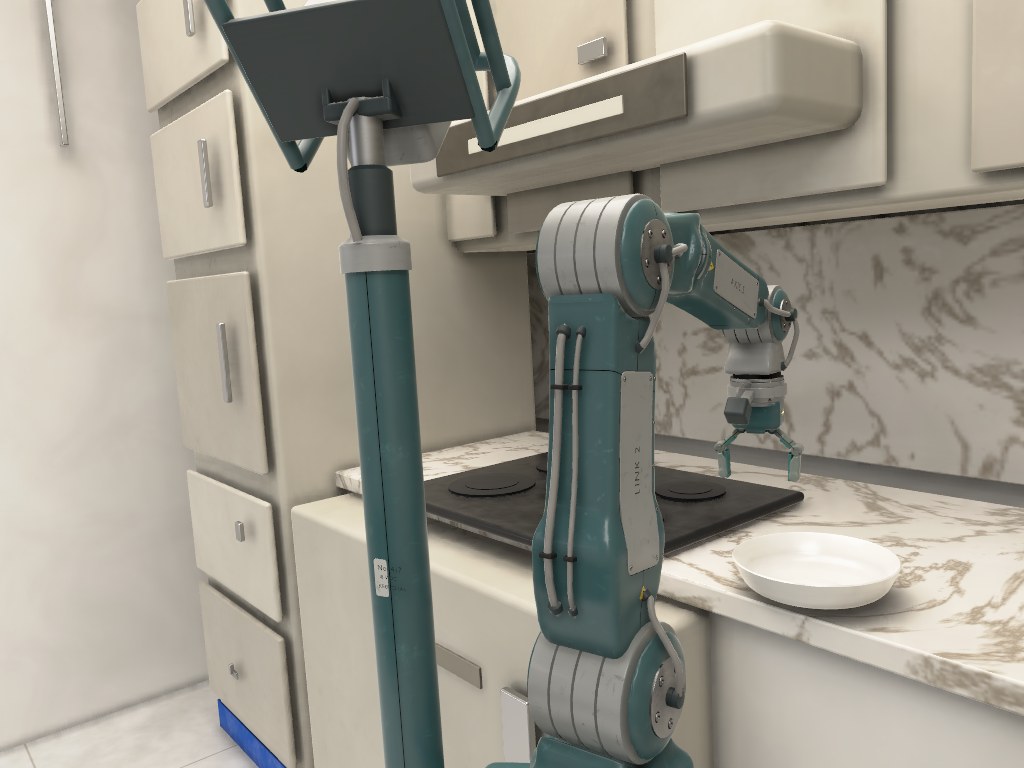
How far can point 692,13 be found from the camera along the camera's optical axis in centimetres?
156.1

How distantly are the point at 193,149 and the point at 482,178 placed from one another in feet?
2.761

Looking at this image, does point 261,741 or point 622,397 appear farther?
point 261,741

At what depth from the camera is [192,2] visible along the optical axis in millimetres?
1907

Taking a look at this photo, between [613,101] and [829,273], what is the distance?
77.1 centimetres

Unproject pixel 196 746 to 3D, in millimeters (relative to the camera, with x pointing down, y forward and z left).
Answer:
(1114, 2493, 970)

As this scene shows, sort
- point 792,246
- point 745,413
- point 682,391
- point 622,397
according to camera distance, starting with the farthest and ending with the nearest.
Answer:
point 682,391 > point 792,246 > point 745,413 > point 622,397

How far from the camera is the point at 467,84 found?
2.025 feet

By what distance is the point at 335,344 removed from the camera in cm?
207.1

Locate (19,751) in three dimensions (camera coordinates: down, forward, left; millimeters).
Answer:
(1143, 2523, 1531)

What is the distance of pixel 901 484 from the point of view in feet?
6.117

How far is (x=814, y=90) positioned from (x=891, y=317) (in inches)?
28.11

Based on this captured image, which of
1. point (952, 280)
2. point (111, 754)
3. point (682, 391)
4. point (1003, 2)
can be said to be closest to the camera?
point (1003, 2)

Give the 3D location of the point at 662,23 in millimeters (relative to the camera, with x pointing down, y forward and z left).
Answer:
(-719, 1618, -300)

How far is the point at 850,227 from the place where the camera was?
181.7cm

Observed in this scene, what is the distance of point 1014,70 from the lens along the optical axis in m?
1.157

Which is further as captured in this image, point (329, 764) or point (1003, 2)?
point (329, 764)

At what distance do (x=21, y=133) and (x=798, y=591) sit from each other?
8.380 ft

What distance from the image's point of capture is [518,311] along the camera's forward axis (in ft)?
8.033

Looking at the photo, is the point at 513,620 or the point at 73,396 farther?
the point at 73,396

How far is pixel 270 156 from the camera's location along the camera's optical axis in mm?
1934

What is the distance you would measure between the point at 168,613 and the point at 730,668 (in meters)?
2.248

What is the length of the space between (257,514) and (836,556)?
4.627ft
